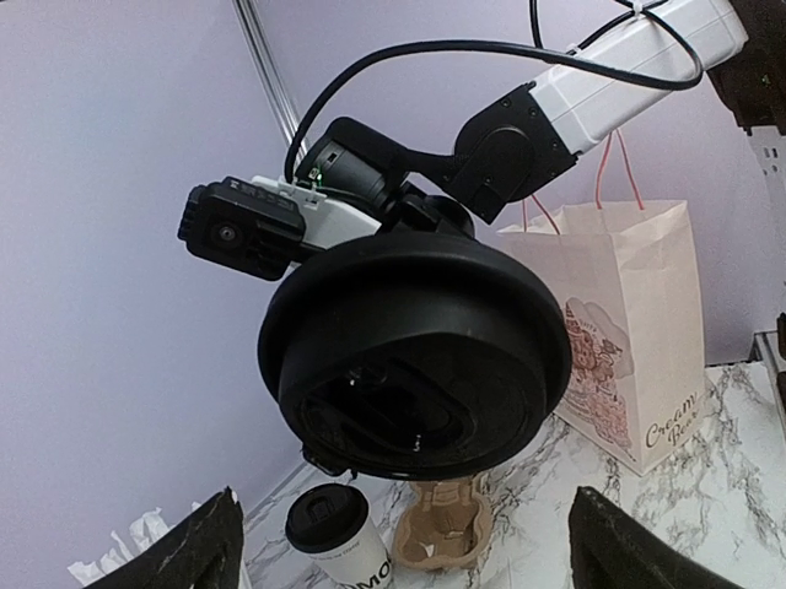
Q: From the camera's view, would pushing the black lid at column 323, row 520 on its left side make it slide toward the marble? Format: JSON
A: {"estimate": "yes"}
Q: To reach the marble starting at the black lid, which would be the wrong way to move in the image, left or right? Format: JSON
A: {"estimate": "left"}
